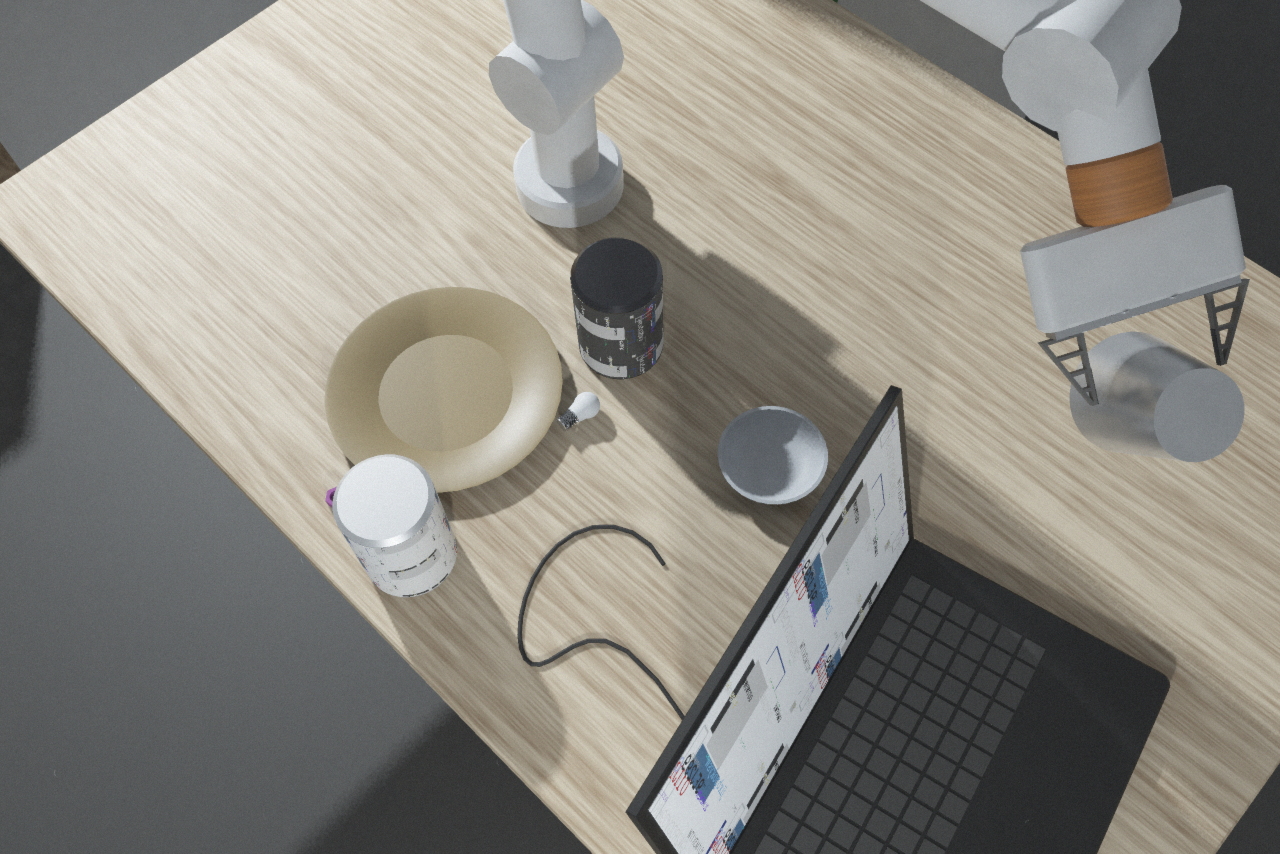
Q: Need depth of the plate @ x=445, y=385 from the camera.
A: Approx. 1023 millimetres
Q: Tell me how far into the scene point x=1185, y=182 sits, measured from the camera.
A: Approx. 1869 millimetres
Q: Is the bowl @ x=772, y=455 less than 2000 millimetres from the camera? Write 1 for yes and 0 for no.
A: 1
Q: Nearer to camera: point x=1274, y=810, or the can @ x=618, y=307?
A: The can @ x=618, y=307
Q: From this vantage point, how far off is point x=1070, y=299?
A: Approx. 771 millimetres
